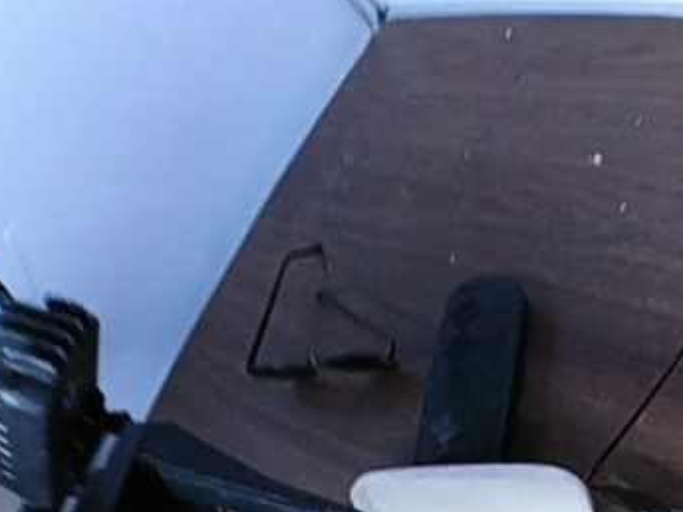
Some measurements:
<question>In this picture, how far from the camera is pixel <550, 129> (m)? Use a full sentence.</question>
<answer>Relative to the camera, pixel <550, 129> sits at a depth of 0.549 m.</answer>
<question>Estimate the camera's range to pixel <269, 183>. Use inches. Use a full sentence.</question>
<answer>The z-distance from the camera to pixel <269, 183> is 31.8 in.</answer>
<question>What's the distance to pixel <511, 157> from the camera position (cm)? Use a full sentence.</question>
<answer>In camera coordinates, pixel <511, 157> has a depth of 56.2 cm.</answer>
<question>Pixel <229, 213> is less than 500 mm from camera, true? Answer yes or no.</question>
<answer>no</answer>
